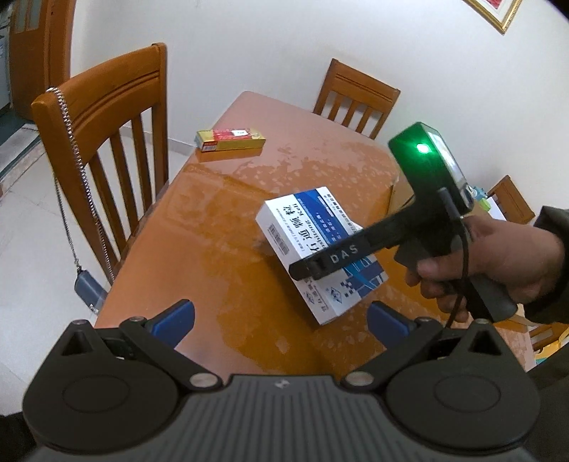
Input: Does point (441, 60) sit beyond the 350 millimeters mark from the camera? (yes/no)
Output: yes
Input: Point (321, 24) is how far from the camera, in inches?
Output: 34.9 inches, roughly.
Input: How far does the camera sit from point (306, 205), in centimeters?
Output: It's roughly 28.9 centimeters from the lens.
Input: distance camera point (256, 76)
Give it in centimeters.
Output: 111.3 centimeters from the camera.
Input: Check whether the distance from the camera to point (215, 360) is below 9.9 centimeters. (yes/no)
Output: no
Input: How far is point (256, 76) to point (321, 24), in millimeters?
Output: 410 millimeters
